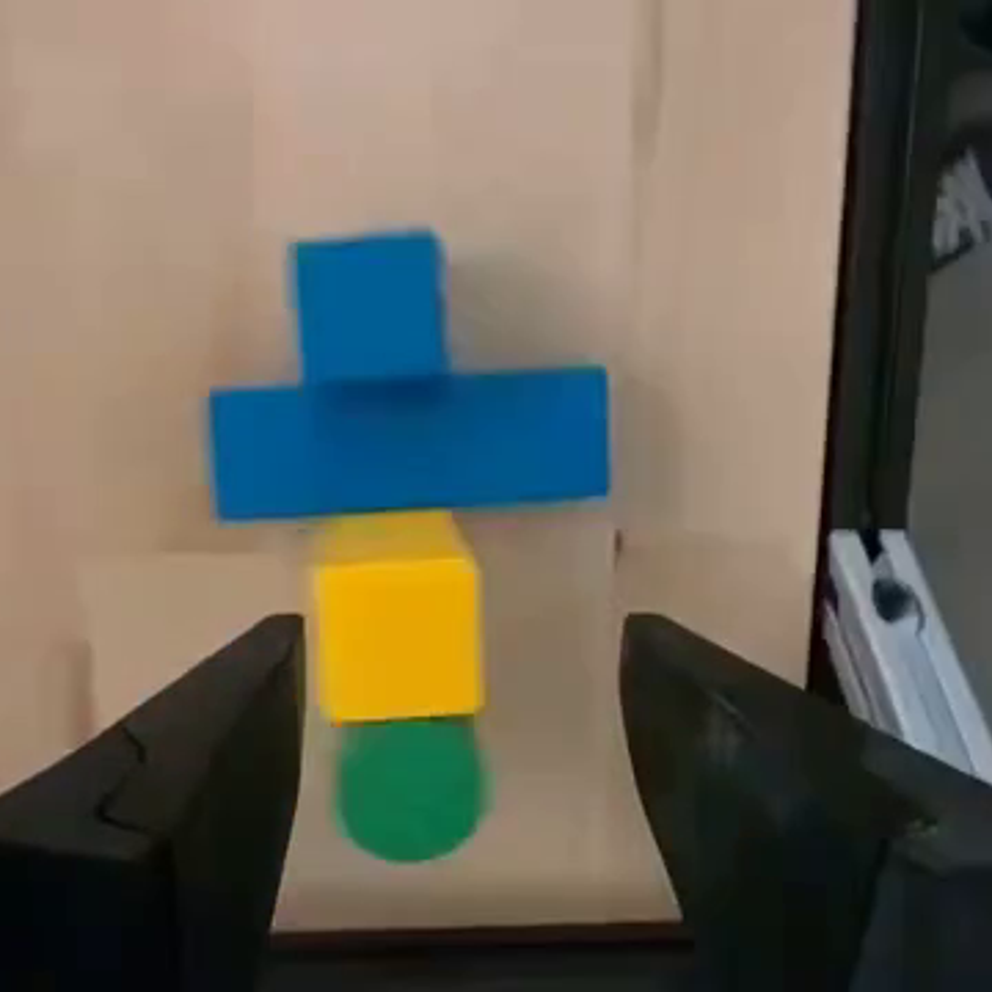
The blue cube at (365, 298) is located 9.3 centimeters from the end effector's fingertips.
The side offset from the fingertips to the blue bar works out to 0.7 centimeters to the left.
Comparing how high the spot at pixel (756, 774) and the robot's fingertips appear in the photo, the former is lower.
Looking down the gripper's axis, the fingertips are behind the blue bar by 9.4 centimeters.
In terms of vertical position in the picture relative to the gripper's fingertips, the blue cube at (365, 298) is further up.
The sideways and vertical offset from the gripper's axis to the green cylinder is 0.7 centimeters to the left and 4.9 centimeters down.
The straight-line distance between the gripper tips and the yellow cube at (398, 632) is 4.5 centimeters.
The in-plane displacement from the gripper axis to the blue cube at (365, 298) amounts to 1.6 centimeters to the left and 3.3 centimeters up.
